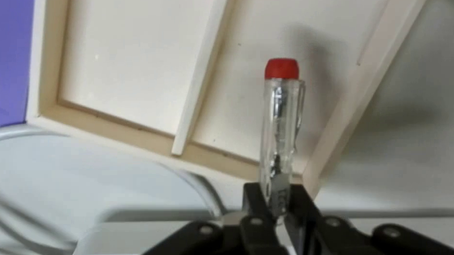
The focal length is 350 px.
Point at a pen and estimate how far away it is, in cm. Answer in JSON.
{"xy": [279, 118], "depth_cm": 15.6}
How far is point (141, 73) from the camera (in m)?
0.22
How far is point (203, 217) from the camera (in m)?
0.27
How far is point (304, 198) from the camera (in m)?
0.15
